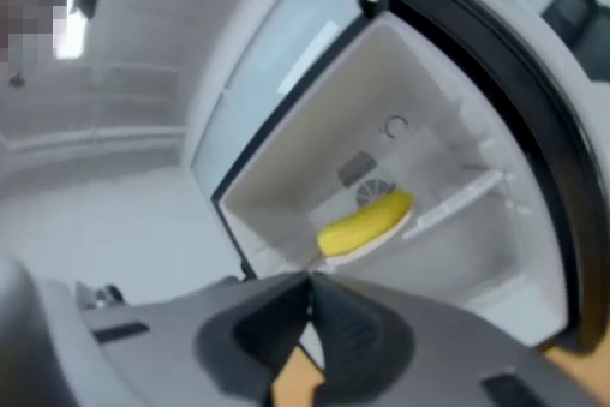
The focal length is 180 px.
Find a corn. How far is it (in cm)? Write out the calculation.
Pixel: (368, 221)
Endpoints: (319, 249), (413, 200)
Span in the image = √((413 - 319)² + (249 - 200)²) = 106 px
Real span ≈ 15.4 cm
Distance from the camera = focal length · real span / span in the image = 180 · 15.4 / 106 = 26.2 cm
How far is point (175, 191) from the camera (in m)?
1.736
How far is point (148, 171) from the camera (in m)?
1.647
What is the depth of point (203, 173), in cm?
170.7
